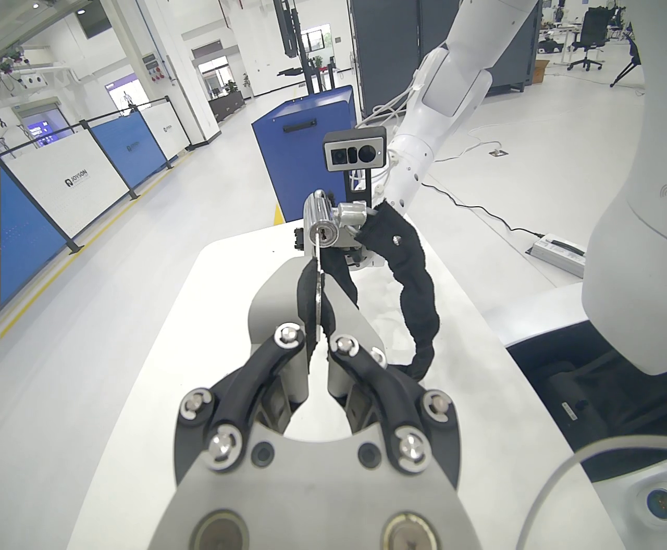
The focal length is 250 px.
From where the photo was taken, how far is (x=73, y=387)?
1.301 metres

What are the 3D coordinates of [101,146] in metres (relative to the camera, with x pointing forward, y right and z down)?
(3.395, -3.149, -1.937)

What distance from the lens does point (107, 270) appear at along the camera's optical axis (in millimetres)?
2248

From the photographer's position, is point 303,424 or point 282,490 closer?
point 282,490

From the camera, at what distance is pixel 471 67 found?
336mm

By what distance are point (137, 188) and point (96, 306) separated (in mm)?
3273

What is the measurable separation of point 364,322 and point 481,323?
0.350 m

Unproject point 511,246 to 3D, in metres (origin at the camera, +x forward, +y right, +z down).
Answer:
(1.310, 1.042, -0.178)

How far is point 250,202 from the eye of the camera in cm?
261.3

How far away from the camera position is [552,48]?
3839mm

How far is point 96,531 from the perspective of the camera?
0.874 feet

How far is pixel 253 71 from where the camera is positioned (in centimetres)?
558.0

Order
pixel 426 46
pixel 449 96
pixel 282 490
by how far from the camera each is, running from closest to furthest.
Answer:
pixel 282 490, pixel 449 96, pixel 426 46

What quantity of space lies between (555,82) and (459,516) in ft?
18.658

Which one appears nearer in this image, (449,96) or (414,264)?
(414,264)

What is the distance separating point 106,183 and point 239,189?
6.963 feet

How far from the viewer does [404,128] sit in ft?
1.277

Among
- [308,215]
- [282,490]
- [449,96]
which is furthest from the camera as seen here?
[449,96]

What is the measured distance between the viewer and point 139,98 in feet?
15.794

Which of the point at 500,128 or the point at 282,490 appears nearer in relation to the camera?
the point at 282,490

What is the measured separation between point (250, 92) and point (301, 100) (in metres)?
6.021

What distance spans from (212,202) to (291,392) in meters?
3.177

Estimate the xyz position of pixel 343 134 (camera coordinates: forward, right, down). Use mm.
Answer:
(258, 26, -153)
